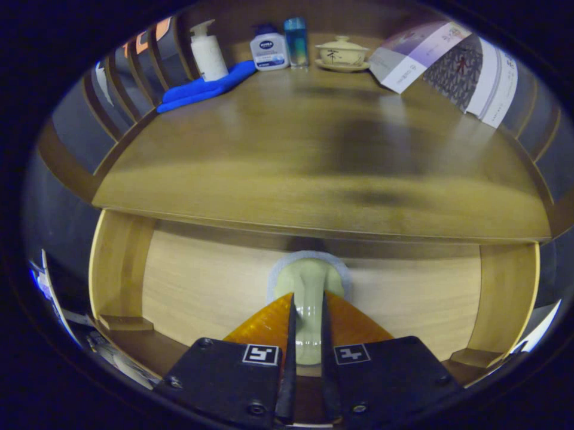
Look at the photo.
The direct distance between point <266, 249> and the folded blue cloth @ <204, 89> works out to 27.4 centimeters.
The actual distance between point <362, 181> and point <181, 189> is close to 11.9 centimeters.
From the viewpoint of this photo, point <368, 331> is 7.4 centimeters away.
